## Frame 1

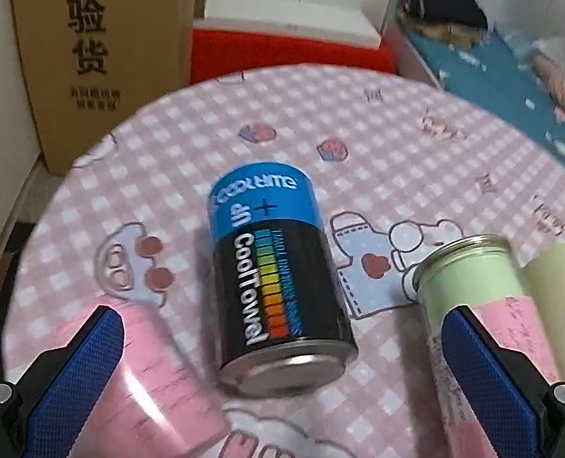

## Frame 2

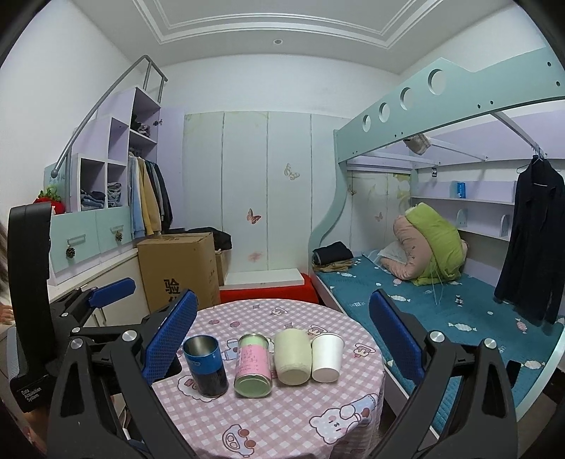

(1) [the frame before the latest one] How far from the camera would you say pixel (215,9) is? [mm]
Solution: 1238
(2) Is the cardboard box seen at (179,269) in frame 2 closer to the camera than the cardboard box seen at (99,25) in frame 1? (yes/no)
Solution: no
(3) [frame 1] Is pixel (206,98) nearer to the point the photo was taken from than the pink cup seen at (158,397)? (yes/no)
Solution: no
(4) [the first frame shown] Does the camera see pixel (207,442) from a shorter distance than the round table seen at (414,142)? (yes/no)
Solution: yes
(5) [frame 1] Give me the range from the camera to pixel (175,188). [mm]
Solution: 281
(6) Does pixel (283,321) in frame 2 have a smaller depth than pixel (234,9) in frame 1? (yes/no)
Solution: yes
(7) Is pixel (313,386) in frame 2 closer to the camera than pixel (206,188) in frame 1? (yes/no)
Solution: no
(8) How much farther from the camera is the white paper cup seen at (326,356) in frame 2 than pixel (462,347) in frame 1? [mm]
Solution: 252
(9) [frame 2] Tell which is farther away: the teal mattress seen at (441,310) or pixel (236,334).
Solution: teal mattress seen at (441,310)
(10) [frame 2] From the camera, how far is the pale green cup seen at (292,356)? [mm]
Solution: 345
